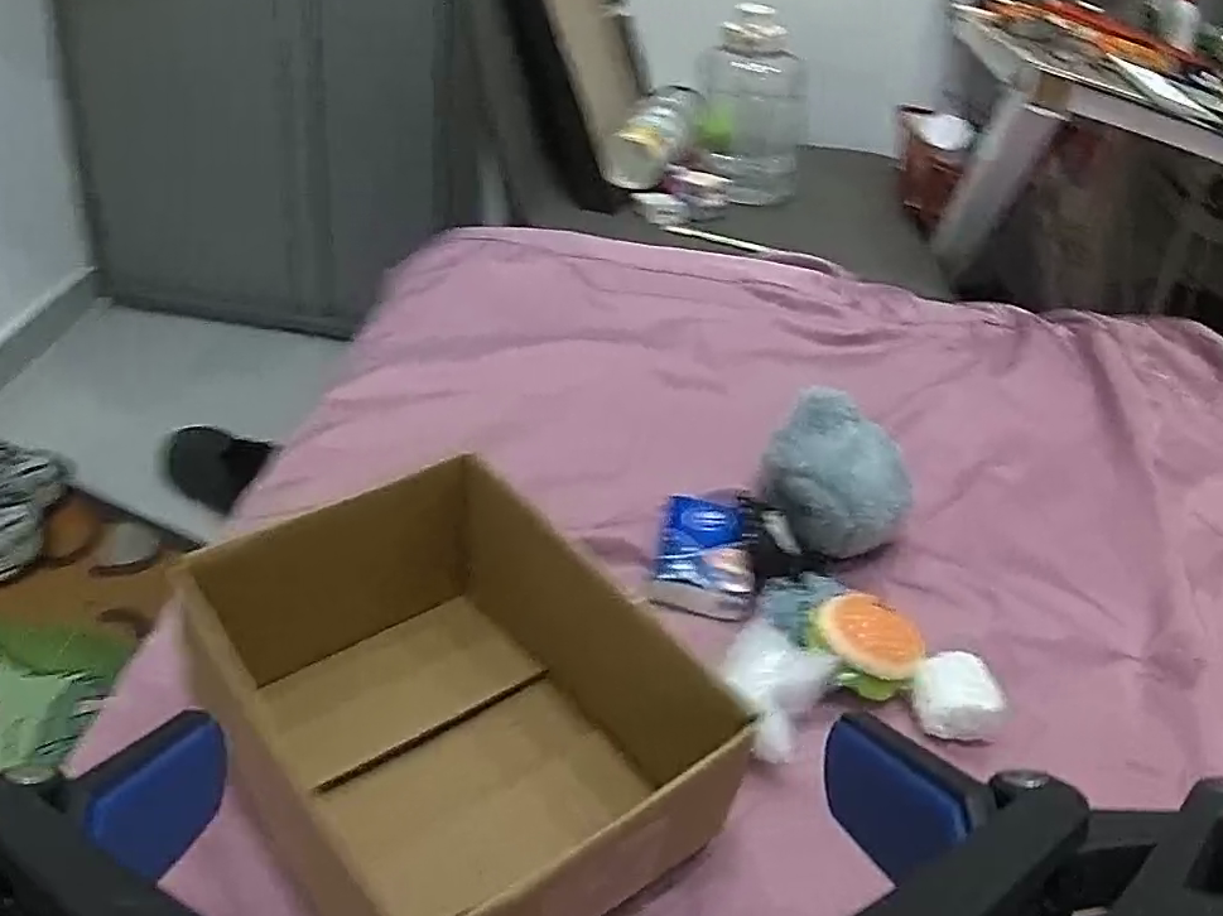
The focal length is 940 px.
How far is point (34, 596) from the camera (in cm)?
110.6
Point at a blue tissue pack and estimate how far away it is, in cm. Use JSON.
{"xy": [698, 563], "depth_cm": 51.1}
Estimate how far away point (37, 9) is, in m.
1.300
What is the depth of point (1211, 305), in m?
1.056
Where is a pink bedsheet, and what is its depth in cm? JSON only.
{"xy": [1146, 524], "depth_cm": 53.3}
